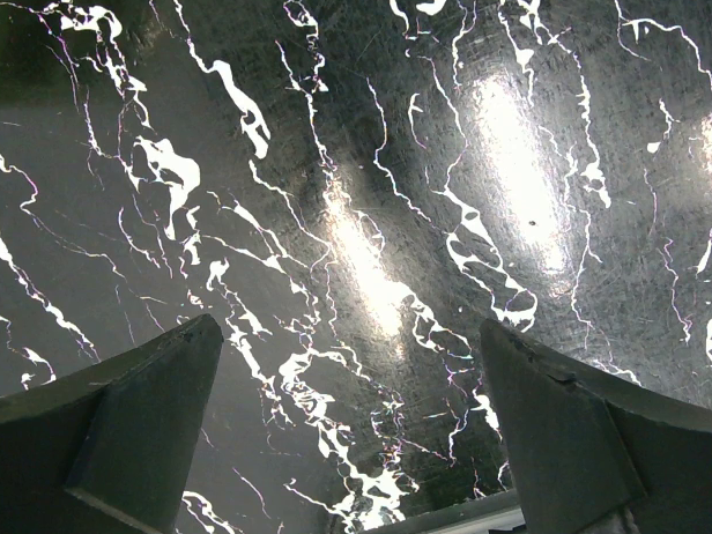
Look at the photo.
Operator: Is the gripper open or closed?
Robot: Open, holding nothing visible
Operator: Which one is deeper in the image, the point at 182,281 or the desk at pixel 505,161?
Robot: The point at 182,281
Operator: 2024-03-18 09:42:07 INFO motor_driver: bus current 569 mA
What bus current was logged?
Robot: The logged bus current was 569 mA.
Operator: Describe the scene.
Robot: A glossy black surface with white, marble-like veins fills most of the view, with bright light reflections on it. Two dark gripper fingers reach in from the lower left and lower right corners. Part of a grey object shows at the bottom edge between them.
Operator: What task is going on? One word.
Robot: Unclear
